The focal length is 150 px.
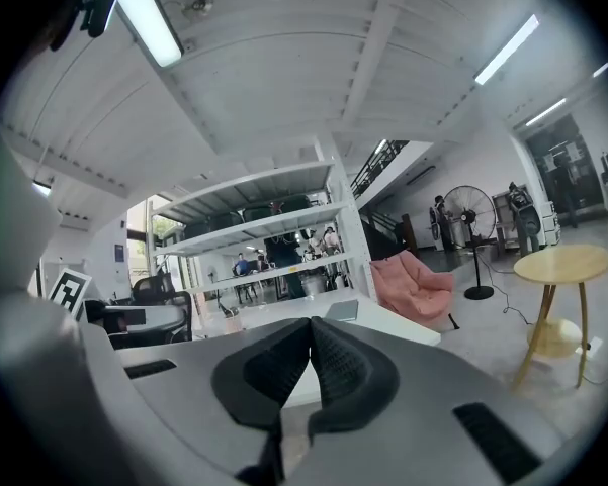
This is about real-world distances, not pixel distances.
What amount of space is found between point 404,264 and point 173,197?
307.46 inches

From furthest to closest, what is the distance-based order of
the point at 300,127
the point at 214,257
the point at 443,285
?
the point at 214,257 > the point at 300,127 > the point at 443,285

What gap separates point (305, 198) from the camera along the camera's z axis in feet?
4.93

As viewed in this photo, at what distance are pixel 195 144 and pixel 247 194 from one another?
4.027 feet

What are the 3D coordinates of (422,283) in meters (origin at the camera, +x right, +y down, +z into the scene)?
(1.306, 0.450, 1.410)

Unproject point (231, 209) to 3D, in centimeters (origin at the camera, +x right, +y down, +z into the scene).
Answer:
(-94.4, -43.1, 186.4)

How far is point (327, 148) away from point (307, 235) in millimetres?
1243

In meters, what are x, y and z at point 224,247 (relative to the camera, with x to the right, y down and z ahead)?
(-1.026, 0.052, 1.852)

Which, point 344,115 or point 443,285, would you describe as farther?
point 344,115

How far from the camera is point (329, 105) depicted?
1697 millimetres

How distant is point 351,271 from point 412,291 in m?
0.74

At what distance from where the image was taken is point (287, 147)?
204.8 cm

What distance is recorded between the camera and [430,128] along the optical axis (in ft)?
6.68

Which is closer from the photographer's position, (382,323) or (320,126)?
(382,323)

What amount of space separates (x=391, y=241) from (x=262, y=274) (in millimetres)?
5118

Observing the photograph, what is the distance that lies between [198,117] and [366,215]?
636.9cm

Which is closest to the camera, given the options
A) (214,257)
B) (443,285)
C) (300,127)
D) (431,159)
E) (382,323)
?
(382,323)

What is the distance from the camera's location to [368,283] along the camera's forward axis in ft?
4.06

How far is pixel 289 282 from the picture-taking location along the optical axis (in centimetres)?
192.5

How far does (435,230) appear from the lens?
3.44 m

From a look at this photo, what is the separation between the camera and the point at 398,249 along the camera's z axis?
15.502ft

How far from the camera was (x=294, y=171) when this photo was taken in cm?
138.8
